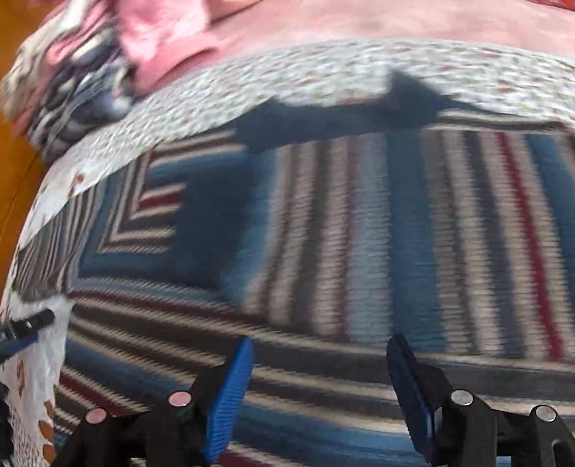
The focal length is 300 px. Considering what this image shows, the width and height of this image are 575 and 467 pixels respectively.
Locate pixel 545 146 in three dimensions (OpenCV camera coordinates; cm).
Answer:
(18.0, -6.9, 14.9)

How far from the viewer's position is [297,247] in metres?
0.193

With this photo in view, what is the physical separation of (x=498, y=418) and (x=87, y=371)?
313 mm

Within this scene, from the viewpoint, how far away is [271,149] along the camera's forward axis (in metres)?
0.239

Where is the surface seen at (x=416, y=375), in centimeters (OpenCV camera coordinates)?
(4.0, 4.4, 8.0)

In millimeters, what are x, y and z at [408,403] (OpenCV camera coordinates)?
(37, 53, 78)

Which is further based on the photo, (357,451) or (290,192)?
(290,192)

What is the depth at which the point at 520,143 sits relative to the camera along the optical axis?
0.157 meters

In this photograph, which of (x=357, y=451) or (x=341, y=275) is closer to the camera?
(x=357, y=451)

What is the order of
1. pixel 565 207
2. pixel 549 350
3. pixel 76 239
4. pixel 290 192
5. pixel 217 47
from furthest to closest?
pixel 217 47, pixel 76 239, pixel 290 192, pixel 565 207, pixel 549 350

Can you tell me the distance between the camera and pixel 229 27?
1.606ft

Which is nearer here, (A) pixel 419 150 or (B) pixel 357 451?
(B) pixel 357 451

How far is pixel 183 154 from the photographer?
0.951 feet

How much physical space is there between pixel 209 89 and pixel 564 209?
1.319 ft

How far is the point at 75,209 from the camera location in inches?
14.02

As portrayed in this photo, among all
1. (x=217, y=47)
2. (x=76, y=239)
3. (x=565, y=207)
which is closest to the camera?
(x=565, y=207)

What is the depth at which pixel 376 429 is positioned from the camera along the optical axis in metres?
0.128

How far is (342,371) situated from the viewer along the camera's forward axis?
0.150 metres

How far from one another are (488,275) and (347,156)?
12.2 cm

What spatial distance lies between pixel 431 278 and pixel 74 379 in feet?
1.086

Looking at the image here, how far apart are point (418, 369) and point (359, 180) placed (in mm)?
134

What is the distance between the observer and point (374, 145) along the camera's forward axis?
0.199 meters

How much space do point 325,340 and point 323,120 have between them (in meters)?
0.172
